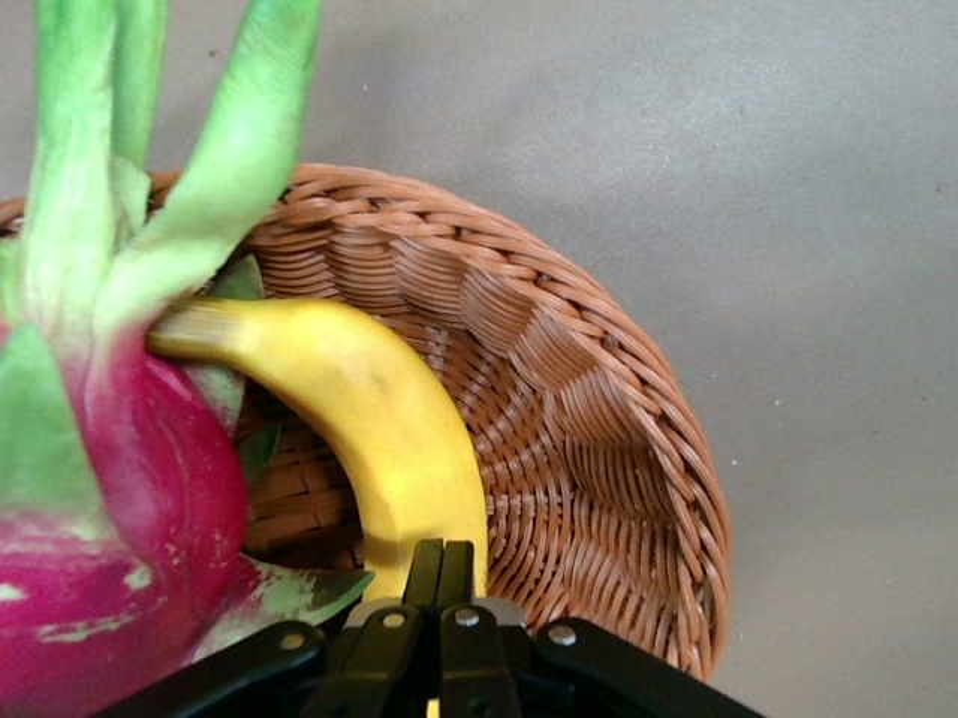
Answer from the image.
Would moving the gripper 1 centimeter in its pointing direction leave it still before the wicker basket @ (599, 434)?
yes
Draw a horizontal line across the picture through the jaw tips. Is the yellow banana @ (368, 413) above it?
yes
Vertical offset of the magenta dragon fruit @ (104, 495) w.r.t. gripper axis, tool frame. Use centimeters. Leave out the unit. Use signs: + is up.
+4.1
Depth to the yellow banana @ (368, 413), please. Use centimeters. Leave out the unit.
14.2
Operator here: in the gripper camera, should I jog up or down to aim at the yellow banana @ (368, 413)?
up
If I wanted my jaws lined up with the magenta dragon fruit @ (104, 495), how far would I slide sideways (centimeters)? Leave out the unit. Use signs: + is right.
-6.0
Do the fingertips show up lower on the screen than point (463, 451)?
yes
